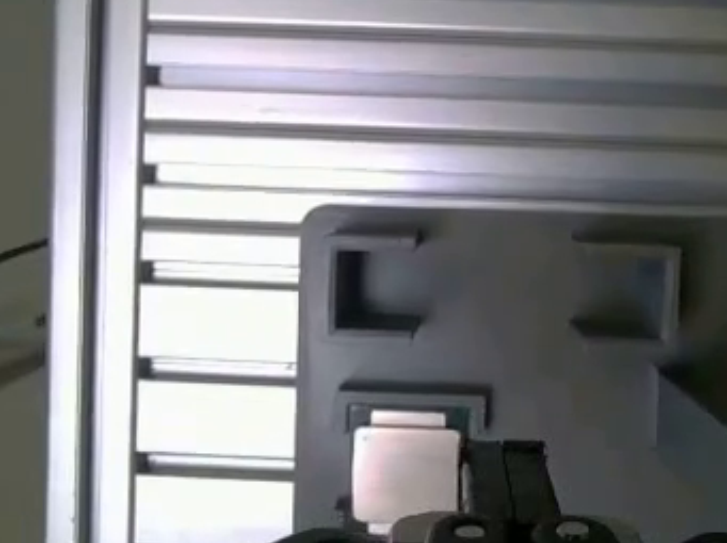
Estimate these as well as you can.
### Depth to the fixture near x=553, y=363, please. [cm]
33.2

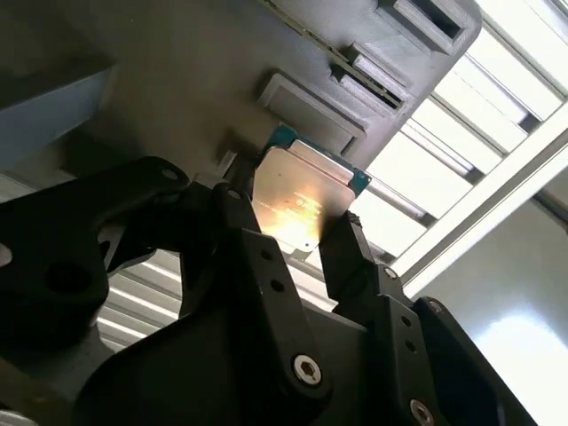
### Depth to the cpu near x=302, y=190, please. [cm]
14.4

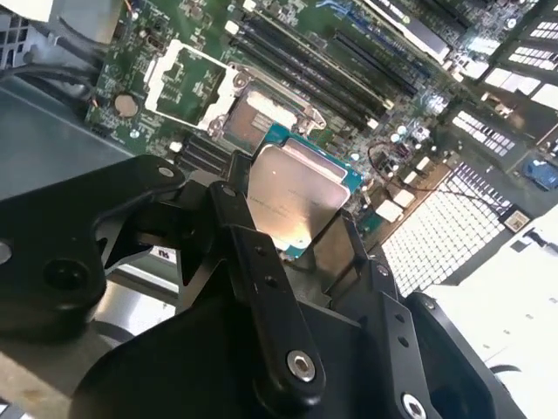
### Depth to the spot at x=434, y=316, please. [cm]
10.4

